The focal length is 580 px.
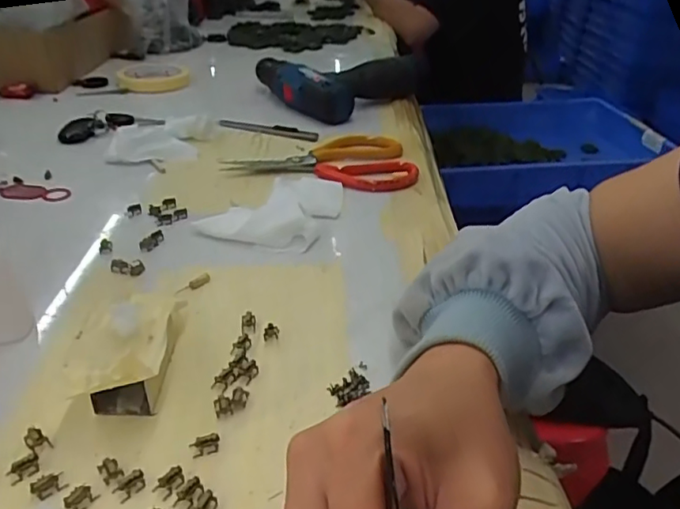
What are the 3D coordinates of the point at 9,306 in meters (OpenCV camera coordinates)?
(-0.204, 0.032, 0.356)

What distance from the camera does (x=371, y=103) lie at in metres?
0.743

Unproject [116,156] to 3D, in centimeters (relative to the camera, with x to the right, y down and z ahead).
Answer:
(-22.6, -9.9, 58.7)

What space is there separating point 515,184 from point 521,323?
81.1 centimetres

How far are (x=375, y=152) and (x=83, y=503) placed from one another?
1.440ft

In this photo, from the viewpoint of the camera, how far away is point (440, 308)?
31.1 centimetres

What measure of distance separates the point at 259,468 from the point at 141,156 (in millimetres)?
404

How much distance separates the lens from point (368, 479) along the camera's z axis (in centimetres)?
17.5

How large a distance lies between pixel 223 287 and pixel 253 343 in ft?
0.235

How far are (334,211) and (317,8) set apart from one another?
3.377ft

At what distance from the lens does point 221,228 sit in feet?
1.521

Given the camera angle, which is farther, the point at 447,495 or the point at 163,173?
the point at 163,173

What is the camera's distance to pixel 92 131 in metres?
0.663

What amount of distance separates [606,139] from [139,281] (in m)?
1.139

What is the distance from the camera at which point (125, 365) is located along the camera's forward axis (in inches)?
11.03

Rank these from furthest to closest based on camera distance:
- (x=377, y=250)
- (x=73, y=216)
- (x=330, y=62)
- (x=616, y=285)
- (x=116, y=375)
1. (x=330, y=62)
2. (x=73, y=216)
3. (x=377, y=250)
4. (x=616, y=285)
5. (x=116, y=375)

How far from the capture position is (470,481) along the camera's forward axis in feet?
0.622

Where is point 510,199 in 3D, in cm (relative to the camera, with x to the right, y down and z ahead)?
(31.0, -10.0, 105.3)

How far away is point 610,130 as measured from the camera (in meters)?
1.263

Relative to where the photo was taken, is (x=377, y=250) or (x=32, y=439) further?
(x=377, y=250)

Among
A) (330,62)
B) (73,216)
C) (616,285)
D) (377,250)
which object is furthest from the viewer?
(330,62)

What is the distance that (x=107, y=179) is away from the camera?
568 mm

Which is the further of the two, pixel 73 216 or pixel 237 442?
pixel 73 216
